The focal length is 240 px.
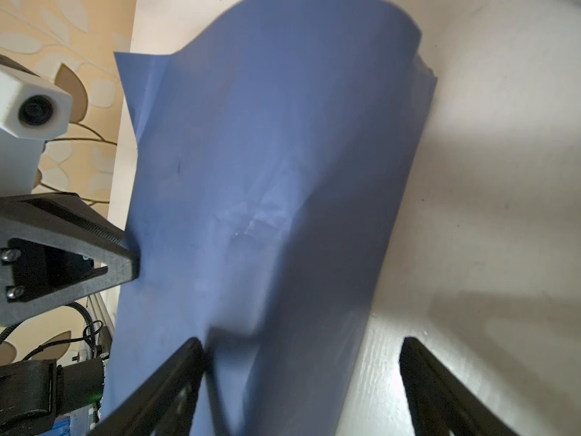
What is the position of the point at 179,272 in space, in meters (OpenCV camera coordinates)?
(-0.052, 0.024, 0.118)

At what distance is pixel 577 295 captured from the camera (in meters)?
0.078

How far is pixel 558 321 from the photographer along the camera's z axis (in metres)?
0.081

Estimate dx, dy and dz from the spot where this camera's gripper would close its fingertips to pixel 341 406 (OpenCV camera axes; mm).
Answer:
(25, 50, 42)

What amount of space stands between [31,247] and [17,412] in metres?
0.337

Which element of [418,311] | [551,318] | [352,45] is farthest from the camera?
[418,311]

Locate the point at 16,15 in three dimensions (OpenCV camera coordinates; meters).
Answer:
(-0.530, -0.367, 0.493)

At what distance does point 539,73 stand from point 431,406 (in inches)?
4.65

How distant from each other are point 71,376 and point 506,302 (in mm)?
561

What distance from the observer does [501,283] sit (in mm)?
93

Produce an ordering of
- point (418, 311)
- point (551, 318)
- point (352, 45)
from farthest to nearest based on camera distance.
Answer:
point (418, 311)
point (551, 318)
point (352, 45)

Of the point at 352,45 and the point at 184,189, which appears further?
the point at 184,189

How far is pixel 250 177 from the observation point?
75mm

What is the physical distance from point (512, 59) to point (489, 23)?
19 mm

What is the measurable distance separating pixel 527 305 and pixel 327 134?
0.318 feet

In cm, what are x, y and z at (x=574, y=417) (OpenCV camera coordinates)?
(9.6, 6.3, 7.8)

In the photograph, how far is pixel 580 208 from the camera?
78 millimetres

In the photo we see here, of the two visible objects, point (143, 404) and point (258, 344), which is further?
point (258, 344)

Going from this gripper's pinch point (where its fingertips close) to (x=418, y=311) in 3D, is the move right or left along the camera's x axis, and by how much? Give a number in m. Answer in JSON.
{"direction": "right", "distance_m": 0.057}

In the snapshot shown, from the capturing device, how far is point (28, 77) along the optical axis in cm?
14.5

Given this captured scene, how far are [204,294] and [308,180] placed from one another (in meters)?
0.067

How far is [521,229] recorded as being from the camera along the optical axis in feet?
0.291

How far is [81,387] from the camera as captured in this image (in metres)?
0.398

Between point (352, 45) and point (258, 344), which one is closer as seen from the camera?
point (352, 45)

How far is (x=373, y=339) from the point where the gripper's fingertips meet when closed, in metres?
0.053

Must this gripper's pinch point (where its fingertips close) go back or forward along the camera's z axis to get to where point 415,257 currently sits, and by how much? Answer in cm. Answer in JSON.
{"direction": "forward", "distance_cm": 2.0}

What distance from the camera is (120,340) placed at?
0.174 meters
